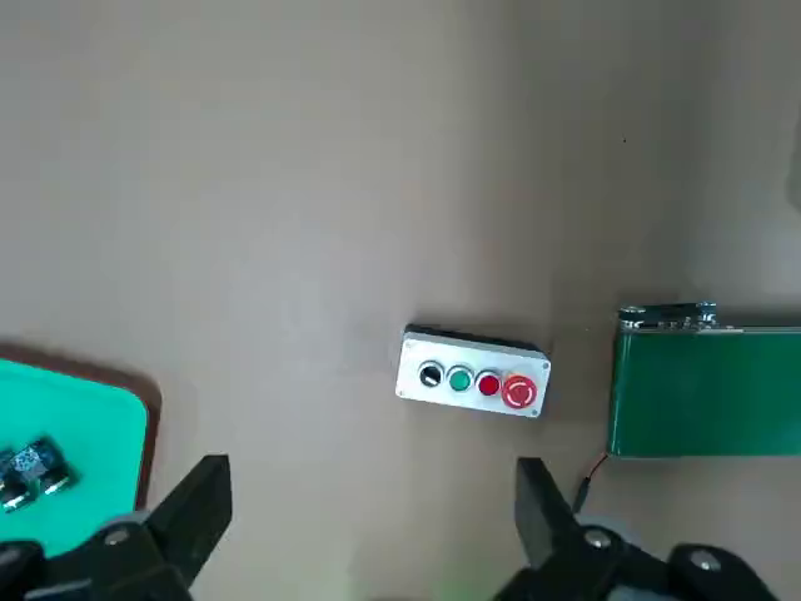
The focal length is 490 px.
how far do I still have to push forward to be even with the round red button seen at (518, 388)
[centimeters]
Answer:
37.4 centimetres
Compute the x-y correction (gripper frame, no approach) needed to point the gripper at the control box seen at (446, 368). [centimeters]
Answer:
Right: 5.1 centimetres, down: 6.9 centimetres
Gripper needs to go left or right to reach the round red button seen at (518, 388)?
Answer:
Right
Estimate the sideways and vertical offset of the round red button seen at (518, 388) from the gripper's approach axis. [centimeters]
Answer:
Right: 13.0 centimetres, down: 8.7 centimetres
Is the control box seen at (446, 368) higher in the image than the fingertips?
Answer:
Yes
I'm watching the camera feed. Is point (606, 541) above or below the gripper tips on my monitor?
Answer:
Below
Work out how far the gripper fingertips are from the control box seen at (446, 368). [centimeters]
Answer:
40.0 centimetres
